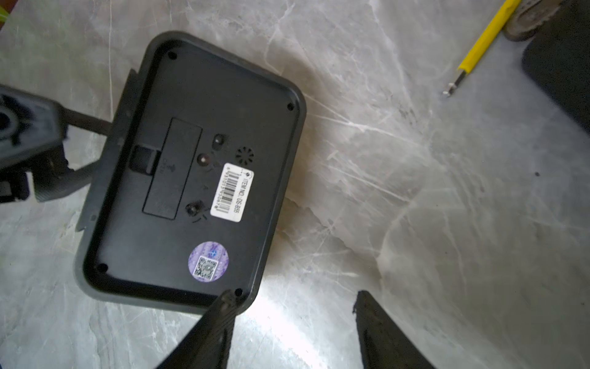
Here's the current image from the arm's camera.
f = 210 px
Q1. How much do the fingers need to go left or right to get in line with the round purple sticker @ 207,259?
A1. left: 55 mm

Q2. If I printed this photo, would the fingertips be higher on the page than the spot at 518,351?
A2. yes

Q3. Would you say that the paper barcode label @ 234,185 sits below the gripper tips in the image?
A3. no

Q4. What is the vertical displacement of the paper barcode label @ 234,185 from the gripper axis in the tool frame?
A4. up: 26 mm

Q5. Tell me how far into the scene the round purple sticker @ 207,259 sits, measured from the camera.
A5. 130 mm

